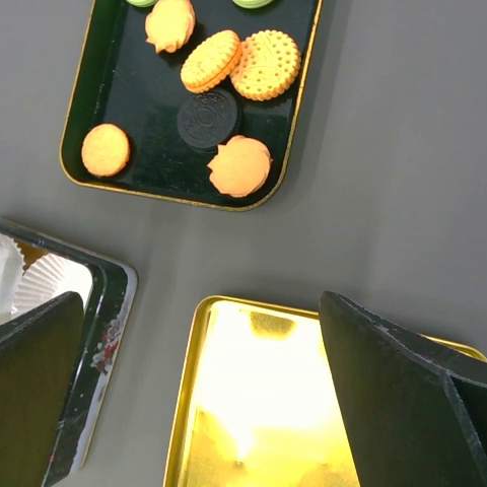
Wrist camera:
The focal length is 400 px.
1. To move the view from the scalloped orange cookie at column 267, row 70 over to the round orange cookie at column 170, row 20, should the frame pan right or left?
Left.
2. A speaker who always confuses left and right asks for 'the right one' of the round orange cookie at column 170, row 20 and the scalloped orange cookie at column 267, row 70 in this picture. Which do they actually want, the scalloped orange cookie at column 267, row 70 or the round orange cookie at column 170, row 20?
The round orange cookie.
